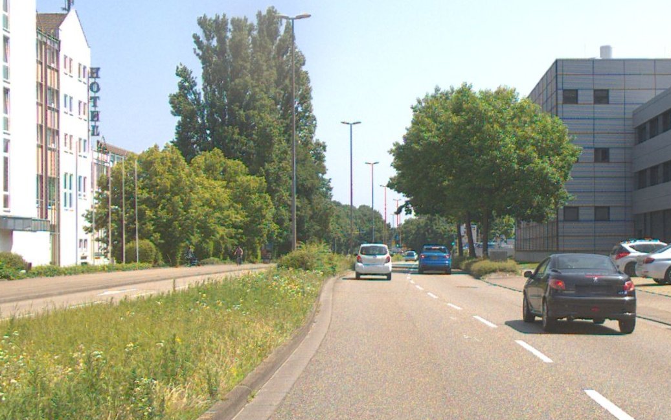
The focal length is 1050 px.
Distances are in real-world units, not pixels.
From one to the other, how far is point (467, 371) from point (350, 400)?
9.58ft

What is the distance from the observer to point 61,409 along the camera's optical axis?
7013 mm

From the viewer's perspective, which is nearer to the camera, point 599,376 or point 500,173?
point 599,376

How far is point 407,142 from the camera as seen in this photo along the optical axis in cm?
6773

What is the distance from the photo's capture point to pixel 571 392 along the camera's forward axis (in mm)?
10944

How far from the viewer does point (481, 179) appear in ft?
204

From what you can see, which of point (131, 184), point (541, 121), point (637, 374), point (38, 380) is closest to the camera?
point (38, 380)

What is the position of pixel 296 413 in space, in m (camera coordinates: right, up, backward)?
(-0.35, -1.78, -9.62)

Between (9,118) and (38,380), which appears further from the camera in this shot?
(9,118)

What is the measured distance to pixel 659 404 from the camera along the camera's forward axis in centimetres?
1007

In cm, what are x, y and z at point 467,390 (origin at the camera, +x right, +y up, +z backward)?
(142, -186, -1119)

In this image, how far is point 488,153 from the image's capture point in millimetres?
62041

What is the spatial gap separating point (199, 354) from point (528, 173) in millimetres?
52259

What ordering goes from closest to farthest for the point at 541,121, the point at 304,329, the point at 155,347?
the point at 155,347 < the point at 304,329 < the point at 541,121

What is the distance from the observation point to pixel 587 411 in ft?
31.7

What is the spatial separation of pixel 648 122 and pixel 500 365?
65.2m

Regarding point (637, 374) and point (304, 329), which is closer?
point (637, 374)

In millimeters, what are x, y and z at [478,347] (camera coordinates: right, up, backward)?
(2211, -2024, -16077)

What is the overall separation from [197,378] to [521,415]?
303cm

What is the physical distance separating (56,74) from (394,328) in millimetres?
67347

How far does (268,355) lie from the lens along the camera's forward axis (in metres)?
12.6

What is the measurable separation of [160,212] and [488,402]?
68.0 metres

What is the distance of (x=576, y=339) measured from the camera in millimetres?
17206
